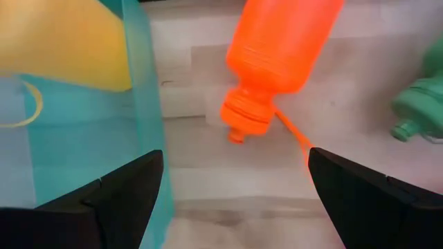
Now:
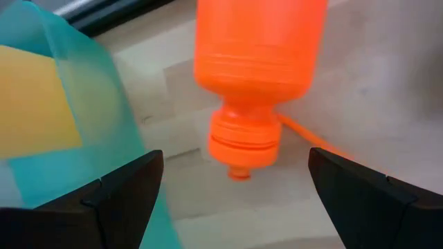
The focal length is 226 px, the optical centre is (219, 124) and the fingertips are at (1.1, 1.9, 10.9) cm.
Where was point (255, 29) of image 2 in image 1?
[279, 38]
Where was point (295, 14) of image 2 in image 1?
[306, 36]
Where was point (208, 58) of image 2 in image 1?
[240, 47]
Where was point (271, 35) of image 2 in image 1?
[288, 45]
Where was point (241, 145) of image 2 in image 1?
[246, 115]
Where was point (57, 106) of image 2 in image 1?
[110, 57]
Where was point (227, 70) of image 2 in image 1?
[254, 59]
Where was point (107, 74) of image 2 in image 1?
[145, 37]
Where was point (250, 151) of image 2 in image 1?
[252, 121]
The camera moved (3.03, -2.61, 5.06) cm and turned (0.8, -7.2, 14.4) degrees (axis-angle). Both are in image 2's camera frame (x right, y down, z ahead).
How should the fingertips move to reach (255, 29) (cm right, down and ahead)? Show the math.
In image 1: (279, 38)
Lens distortion: small
Corrected for the turn = (279, 38) rotated by (-0.8, 7.2, -14.4) degrees = (286, 22)
Disparity in x = 286 - 255 = 31 px
Pixels from centre = 286 - 219 = 67 px
Depth = (focal length * move right - pixels from centre * move ahead) / disparity = (226 * 3.03 - 67 * 5.06) / 31 = (684.78 - 339.02) / 31 = 345.76 / 31 = 11.2 cm
Right of the camera = (x - centre x) * depth / focal length = (255 - 219) * 11.2 / 226 = 1.8 cm
Down from the camera = (y - centre y) * depth / focal length = (29 - 124) * 11.2 / 226 = -4.7 cm
Offset = (right, down, depth) - fingertips = (1.8, -4.7, 11.2) - (1.1, 1.9, 10.9) = (0.7, -6.6, 0.3) cm
Is that point where the fingertips would close? no
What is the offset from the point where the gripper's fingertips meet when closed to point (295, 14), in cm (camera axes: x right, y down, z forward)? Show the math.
In image 1: (306, 36)
Lens distortion: small
Corrected for the turn = (306, 36) rotated by (-0.8, 7.2, -14.4) degrees = (313, 12)
Disparity in x = 313 - 295 = 18 px
Pixels from centre = 313 - 219 = 94 px
Depth = (focal length * move right - pixels from centre * move ahead) / disparity = (226 * 3.03 - 94 * 5.06) / 18 = (684.78 - 475.64) / 18 = 209.14 / 18 = 11.6 cm
Right of the camera = (x - centre x) * depth / focal length = (295 - 219) * 11.6 / 226 = 3.9 cm
Down from the camera = (y - centre y) * depth / focal length = (14 - 124) * 11.6 / 226 = -5.6 cm
Offset = (right, down, depth) - fingertips = (3.9, -5.6, 11.6) - (1.1, 1.9, 10.9) = (2.8, -7.5, 0.7) cm
Is that point where the fingertips would close? no
